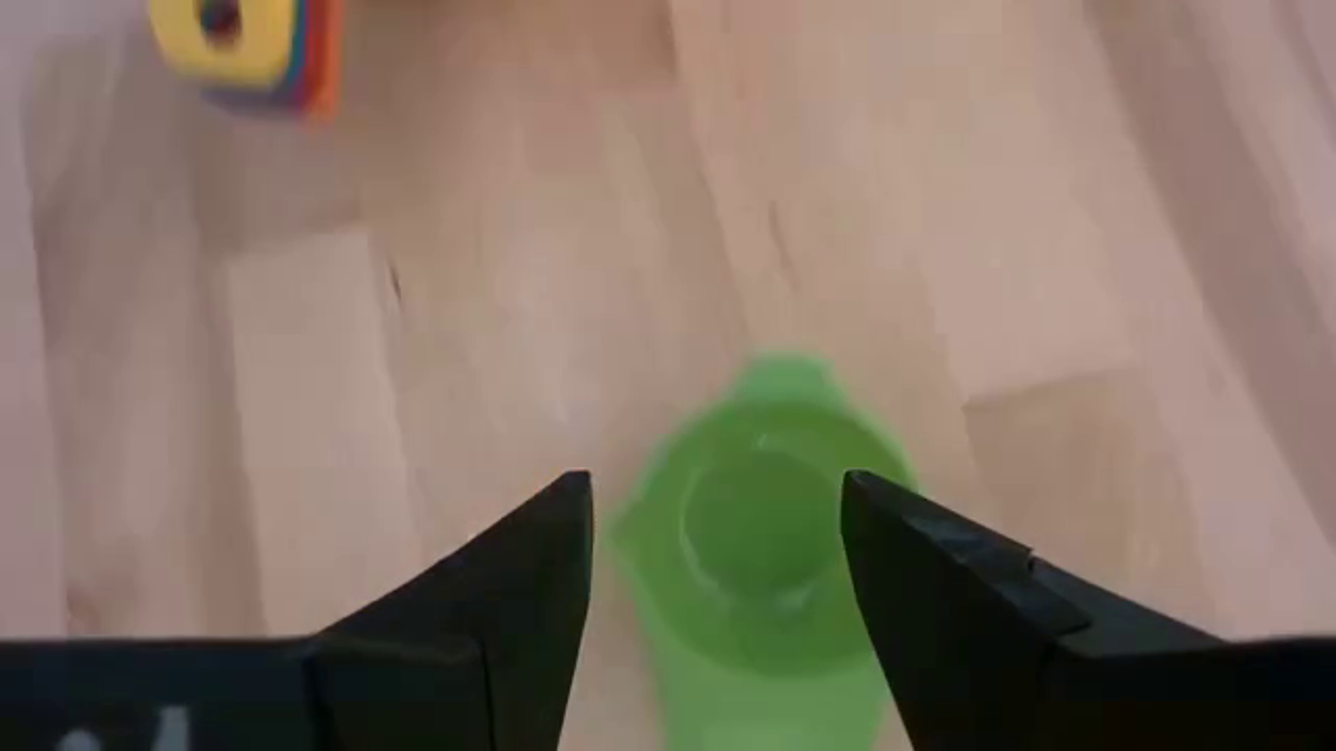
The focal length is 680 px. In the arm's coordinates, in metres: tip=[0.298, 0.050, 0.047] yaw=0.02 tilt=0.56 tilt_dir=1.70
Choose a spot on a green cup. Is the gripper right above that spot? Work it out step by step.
Green cup: at (762, 533)
Spot straight below the gripper: (723, 501)
Offset right in the image: about 0.009 m
Offset up in the image: about -0.006 m
Image right, in the arm's axes = (cos(yaw), sin(yaw)) = (cos(0.02), sin(0.02)) = (1.000, 0.020)
Image up, in the arm's axes = (-sin(yaw), cos(yaw)) = (-0.020, 1.000)
Move = offset right * image right + offset up * image up = 0.009 * (1.000, 0.020) + (-0.006) * (-0.020, 1.000) = (0.009, -0.006) m
Target = tip + move = (0.298, 0.050) + (0.009, -0.006) = (0.307, 0.044) m
Distance to move = sqrt(0.009^2 + (-0.006)^2) = 0.011 m
Lined up (within 0.02 m)? 0.011 < 0.02, so yes
